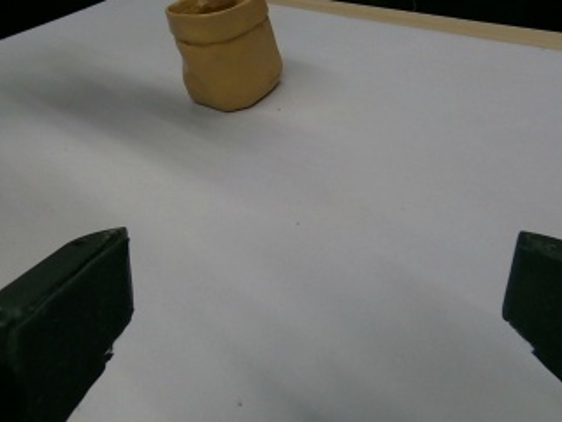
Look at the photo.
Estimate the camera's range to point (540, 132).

9.9 inches, roughly.

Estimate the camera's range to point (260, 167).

10.2 inches, roughly.

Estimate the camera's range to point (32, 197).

10.5 inches, roughly.

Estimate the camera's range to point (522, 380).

5.8 inches, roughly.

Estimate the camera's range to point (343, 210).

8.8 inches, roughly.

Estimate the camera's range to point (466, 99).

11.4 inches, roughly.

